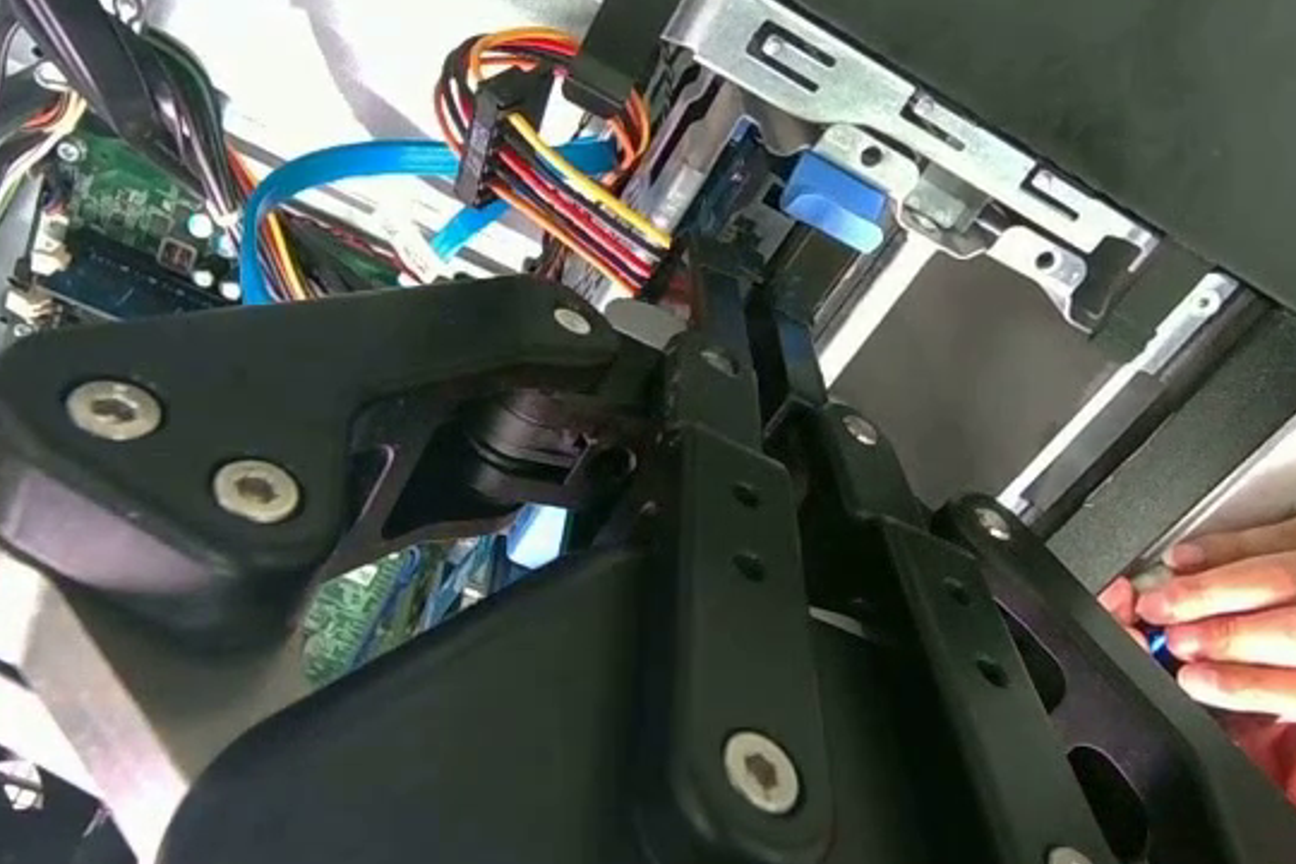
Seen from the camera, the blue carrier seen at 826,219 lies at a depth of 152 millimeters.
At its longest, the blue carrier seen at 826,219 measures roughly 17 millimeters.
